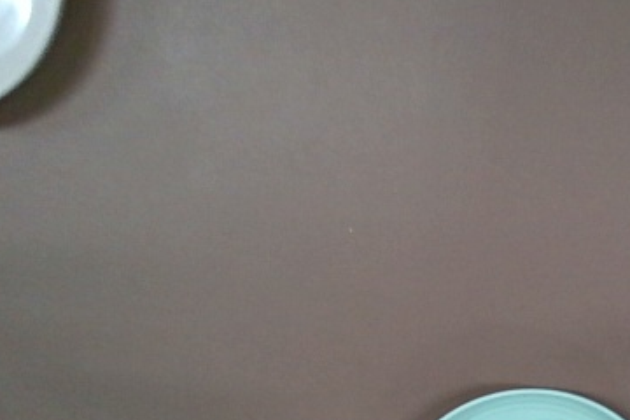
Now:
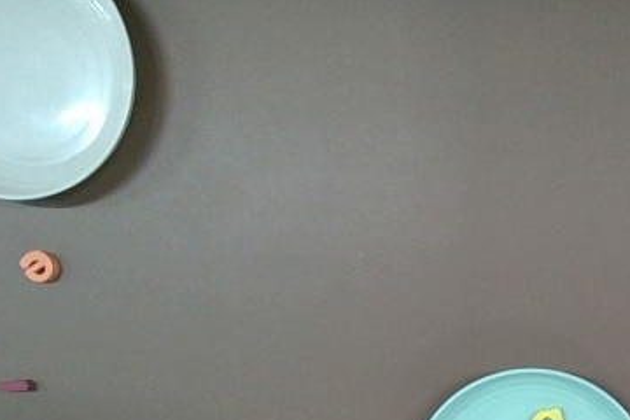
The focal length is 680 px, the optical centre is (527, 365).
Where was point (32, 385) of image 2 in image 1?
out of view
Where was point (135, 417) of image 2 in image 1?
[63, 397]
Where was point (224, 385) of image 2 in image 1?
[174, 370]
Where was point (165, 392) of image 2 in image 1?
[100, 371]
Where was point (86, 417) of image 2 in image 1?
[1, 392]
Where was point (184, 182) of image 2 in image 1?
[132, 115]
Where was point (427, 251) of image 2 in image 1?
[434, 232]
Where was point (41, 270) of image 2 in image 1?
out of view
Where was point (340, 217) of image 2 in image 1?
[328, 180]
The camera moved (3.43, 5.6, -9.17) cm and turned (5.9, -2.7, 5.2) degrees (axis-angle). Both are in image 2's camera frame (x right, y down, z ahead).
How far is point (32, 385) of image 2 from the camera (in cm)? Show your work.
Same point in image 1: out of view, so can't triangulate
Depth ≈ 57.3 cm
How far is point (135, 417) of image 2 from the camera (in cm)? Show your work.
Same point in image 1: (63, 397)
Lens distortion: too large to triangulate
Depth ≈ 57.6 cm
